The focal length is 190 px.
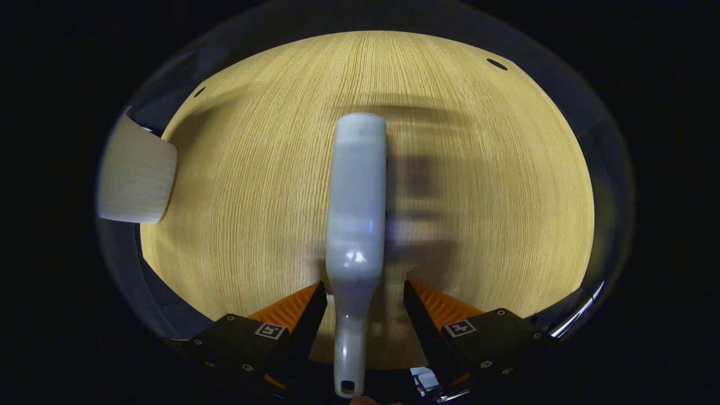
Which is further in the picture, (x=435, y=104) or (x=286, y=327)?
(x=435, y=104)

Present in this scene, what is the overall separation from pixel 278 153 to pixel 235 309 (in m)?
0.224

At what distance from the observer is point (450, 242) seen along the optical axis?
0.147 metres

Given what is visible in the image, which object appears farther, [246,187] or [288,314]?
[246,187]

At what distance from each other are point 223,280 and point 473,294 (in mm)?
283

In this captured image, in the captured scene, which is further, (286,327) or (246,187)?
(246,187)

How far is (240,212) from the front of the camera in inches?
6.49

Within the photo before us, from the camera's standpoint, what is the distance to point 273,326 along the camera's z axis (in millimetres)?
63

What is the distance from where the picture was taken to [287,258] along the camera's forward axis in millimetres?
155

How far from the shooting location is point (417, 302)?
0.098m

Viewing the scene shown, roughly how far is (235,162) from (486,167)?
0.952 ft

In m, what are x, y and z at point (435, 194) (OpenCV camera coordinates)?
(0.068, -0.012, 0.154)

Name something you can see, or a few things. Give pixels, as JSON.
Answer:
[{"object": "broom", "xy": [357, 208]}]

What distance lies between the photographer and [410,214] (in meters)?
0.153

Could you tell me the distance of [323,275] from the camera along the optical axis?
0.494ft

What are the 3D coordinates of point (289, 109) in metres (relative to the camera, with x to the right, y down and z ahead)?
(-0.090, -0.139, 0.184)

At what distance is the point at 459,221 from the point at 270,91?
0.320 m

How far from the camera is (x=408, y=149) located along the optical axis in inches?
6.43
